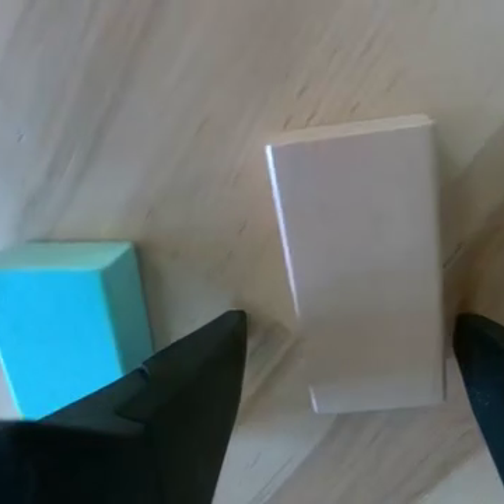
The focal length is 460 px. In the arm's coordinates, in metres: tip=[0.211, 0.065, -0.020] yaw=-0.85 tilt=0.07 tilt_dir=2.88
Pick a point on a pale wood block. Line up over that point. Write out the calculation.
Pale wood block: at (352, 170)
Where the gripper would land: (361, 335)
Error right in the image ≈ -0.003 m
Error up in the image ≈ 0.042 m
Image right, in the arm's axes = (cos(yaw), sin(yaw)) = (cos(-0.85), sin(-0.85)) = (0.660, -0.751)
Image up, in the arm's axes = (-sin(yaw), cos(yaw)) = (0.751, 0.660)
Move = error right × image right + error up × image up = -0.003 × (0.660, -0.751) + 0.042 × (0.751, 0.660) = (0.030, 0.030) m
New position = tip + move = (0.211, 0.065) + (0.030, 0.030) = (0.241, 0.095) m
Distance to move = √(0.030² + 0.030²) = 0.042 m
Lined up to begin with (within 0.02 m)? 0.042 ≥ 0.02, so no
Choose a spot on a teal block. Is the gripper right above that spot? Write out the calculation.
Teal block: at (59, 289)
Where the gripper would land: (361, 335)
Error right in the image ≈ -0.063 m
Error up in the image ≈ 0.017 m
Image right, in the arm's axes = (cos(yaw), sin(yaw)) = (cos(-0.85), sin(-0.85)) = (0.660, -0.751)
Image up, in the arm's axes = (-sin(yaw), cos(yaw)) = (0.751, 0.660)
Move = error right × image right + error up × image up = -0.063 × (0.660, -0.751) + 0.017 × (0.751, 0.660) = (-0.029, 0.059) m
New position = tip + move = (0.211, 0.065) + (-0.029, 0.059) = (0.182, 0.124) m
Distance to move = √((-0.029)² + 0.059²) = 0.066 m
Lined up (within 0.02 m)? 0.066 ≥ 0.02, so no
